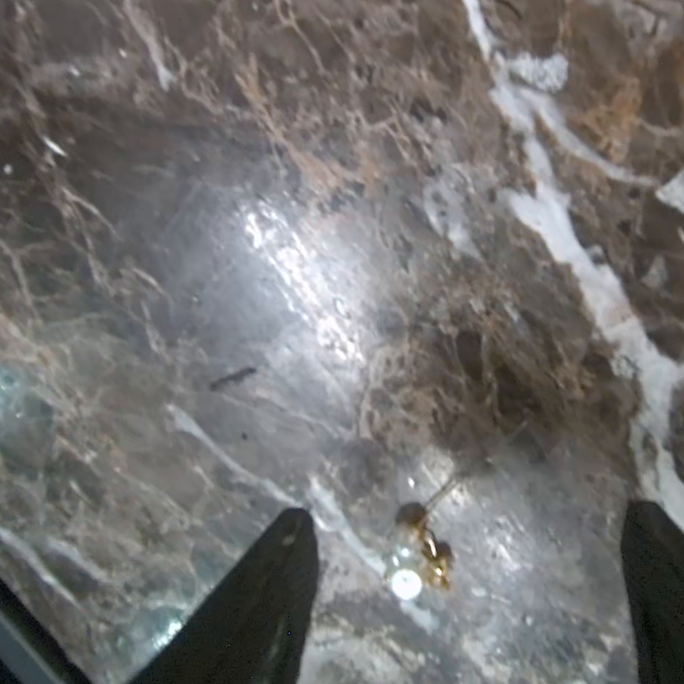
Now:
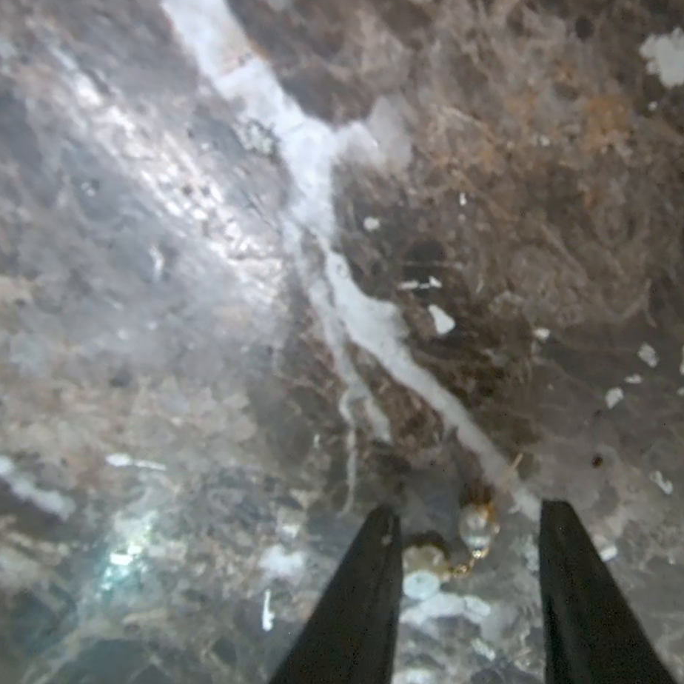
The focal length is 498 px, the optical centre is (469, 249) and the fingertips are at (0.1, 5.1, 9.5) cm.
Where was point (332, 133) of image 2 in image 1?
[676, 367]
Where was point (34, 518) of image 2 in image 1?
[407, 630]
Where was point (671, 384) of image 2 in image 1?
out of view
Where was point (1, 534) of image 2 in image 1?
[382, 639]
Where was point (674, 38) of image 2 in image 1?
out of view
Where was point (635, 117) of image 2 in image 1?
out of view
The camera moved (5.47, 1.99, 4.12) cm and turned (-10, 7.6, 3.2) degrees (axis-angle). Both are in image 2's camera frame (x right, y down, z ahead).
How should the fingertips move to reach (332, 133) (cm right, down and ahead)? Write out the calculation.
Match in image 1: (676, 367)
Lens distortion: small
Corrected for the turn = (676, 367) rotated by (10, -7.6, -3.2) degrees = (602, 266)
Disparity in x = 602 - 332 = 270 px
Pixels from centre = 602 - 469 = 133 px
Depth = (focal length * move right - pixels from centre * move ahead) / disparity = (498 * 5.47 - 133 * 4.12) / 270 = (2724.06 - 547.96) / 270 = 2176.1 / 270 = 8.1 cm
Right of the camera ≈ -2.2 cm
Down from the camera ≈ -1.7 cm
From the fingertips = (right, down, depth) - fingertips = (-2.2, -1.7, 8.1) - (0.1, 5.1, 9.5) = (-2.3, -6.8, -1.4) cm
Between the fingers? no
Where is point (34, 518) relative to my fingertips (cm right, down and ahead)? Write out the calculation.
Match in image 1: (407, 630)
Lens distortion: small
Corrected for the turn = (407, 630) rotated by (10, -7.6, -3.2) degrees = (366, 518)
Disparity in x = 366 - 34 = 332 px
Pixels from centre = 366 - 469 = -103 px
Depth = (focal length * move right - pixels from centre * move ahead) / disparity = (498 * 5.47 - (-103) * 4.12) / 332 = (2724.06 - (-424.36)) / 332 = 3148.42 / 332 = 9.5 cm
Right of the camera ≈ -8.3 cm
Down from the camera ≈ 4.8 cm
From the fingertips = (right, down, depth) - fingertips = (-8.3, 4.8, 9.5) - (0.1, 5.1, 9.5) = (-8.4, -0.3, 0.0) cm
Between the fingers? no
